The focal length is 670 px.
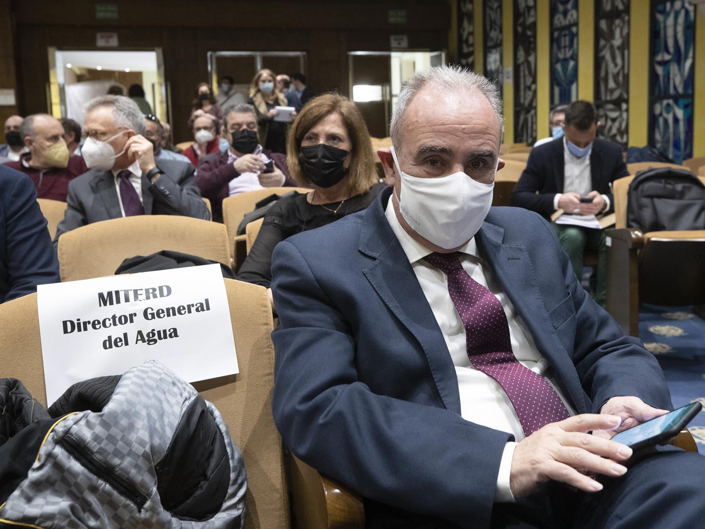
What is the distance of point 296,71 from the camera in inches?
508

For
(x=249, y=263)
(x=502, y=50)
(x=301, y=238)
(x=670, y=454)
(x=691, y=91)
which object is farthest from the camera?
(x=502, y=50)

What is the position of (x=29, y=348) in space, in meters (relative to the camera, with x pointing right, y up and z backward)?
(-0.72, -0.19, -1.51)

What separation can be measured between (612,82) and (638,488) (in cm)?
871

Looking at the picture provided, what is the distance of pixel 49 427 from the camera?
3.82ft

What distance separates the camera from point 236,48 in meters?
12.5

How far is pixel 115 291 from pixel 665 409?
123cm

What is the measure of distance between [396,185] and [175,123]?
11589 mm

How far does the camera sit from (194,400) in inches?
53.2

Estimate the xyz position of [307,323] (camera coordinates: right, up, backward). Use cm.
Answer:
(-9, -12, -138)

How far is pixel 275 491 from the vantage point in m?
1.56

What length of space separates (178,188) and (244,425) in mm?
1913

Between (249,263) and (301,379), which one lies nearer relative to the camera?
(301,379)

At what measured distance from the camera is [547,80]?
33.8 feet

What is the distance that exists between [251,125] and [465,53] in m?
9.40

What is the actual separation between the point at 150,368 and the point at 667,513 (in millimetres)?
980

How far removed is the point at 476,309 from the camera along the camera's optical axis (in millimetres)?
1444

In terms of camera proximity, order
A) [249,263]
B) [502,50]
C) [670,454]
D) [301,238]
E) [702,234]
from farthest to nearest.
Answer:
[502,50]
[702,234]
[249,263]
[301,238]
[670,454]

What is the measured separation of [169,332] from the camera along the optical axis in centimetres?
157

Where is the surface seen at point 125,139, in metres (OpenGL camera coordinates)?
(-1.08, 0.59, -3.23)

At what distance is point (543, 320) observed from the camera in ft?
4.81

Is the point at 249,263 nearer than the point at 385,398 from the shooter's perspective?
No

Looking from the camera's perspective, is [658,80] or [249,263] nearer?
[249,263]
